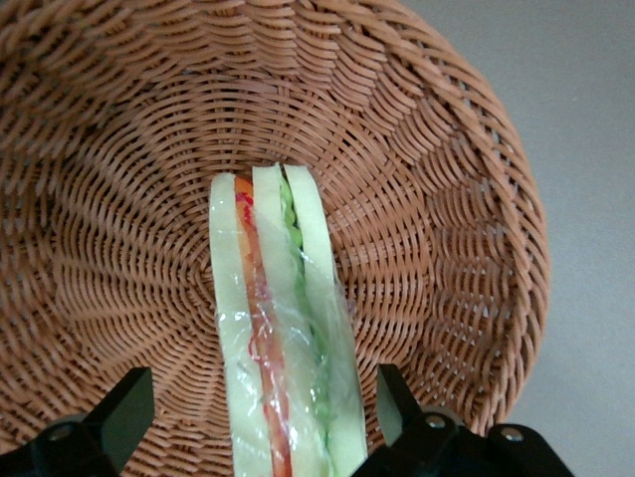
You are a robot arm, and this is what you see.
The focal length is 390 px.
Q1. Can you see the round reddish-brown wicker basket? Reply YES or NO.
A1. YES.

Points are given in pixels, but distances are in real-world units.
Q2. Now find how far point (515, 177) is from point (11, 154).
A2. 8.9 in.

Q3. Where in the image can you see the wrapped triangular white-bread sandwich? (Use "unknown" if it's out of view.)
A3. (279, 340)

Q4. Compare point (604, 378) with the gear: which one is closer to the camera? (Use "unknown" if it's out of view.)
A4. unknown

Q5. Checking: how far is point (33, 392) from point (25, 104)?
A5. 5.8 in.

